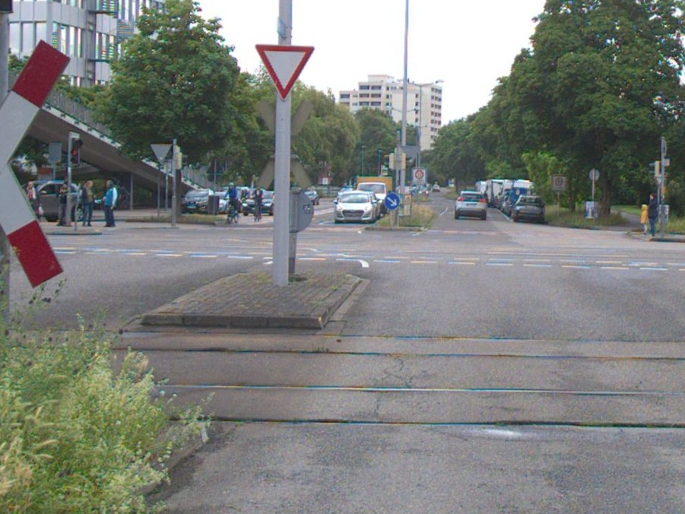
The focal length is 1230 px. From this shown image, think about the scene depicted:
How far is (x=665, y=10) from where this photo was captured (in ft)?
211

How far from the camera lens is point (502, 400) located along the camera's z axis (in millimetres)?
9119

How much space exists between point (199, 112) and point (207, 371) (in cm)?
4149

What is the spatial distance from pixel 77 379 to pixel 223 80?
45797mm

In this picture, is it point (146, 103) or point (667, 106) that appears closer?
point (146, 103)

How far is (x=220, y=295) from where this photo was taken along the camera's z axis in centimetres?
1587

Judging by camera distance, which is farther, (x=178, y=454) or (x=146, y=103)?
(x=146, y=103)

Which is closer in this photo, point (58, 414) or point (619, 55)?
point (58, 414)

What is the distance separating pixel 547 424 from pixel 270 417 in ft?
6.11

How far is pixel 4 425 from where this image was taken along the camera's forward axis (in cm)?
547

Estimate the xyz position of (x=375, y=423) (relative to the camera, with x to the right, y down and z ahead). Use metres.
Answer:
(0.23, 1.07, 8.33)

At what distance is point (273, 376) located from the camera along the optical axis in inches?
403

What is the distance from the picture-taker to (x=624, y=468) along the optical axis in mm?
6761

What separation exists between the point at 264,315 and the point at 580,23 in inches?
2177

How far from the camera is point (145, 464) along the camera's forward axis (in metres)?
5.99

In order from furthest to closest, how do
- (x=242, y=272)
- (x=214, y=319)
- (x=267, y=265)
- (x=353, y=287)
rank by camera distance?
(x=267, y=265) → (x=242, y=272) → (x=353, y=287) → (x=214, y=319)

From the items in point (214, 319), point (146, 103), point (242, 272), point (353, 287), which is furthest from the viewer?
point (146, 103)

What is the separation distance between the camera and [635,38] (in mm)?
64318

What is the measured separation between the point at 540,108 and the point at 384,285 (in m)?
53.0

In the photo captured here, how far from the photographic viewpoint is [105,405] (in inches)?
254

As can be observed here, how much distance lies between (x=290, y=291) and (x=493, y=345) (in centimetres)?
467

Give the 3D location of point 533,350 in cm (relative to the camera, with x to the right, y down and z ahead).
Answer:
(187, 88, 1200)

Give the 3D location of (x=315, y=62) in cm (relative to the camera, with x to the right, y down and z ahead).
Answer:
(-38, -260, 1718)
